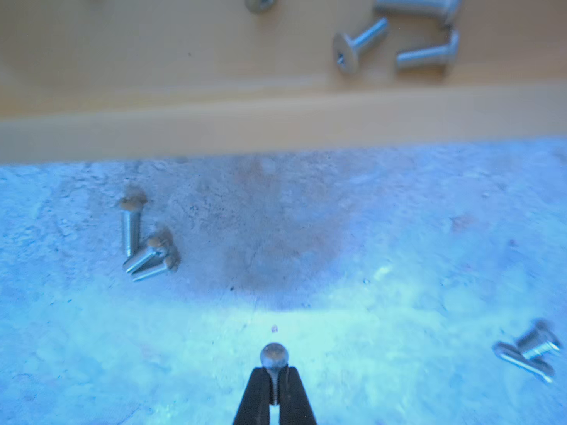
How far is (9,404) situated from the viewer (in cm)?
14.3

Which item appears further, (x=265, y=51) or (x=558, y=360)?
(x=558, y=360)

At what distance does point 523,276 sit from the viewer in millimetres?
101

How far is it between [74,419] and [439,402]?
0.654 feet

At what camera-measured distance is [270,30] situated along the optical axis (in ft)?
0.273

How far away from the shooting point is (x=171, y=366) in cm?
12.7

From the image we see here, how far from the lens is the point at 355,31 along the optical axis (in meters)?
0.082

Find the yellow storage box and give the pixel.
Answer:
(278, 118)

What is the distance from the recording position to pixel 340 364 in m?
0.119

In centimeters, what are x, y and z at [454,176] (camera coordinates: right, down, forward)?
(6.0, -1.2, 9.4)

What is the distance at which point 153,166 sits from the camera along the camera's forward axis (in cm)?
10.0

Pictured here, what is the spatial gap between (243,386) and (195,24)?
0.144 meters

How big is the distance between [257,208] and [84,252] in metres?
0.081

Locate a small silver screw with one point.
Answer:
(274,356)

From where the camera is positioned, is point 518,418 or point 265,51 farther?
point 518,418

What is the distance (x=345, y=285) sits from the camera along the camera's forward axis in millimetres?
108

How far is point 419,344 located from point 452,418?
0.047m

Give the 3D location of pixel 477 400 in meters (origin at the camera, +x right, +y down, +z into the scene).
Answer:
(0.091, 0.083, 0.119)
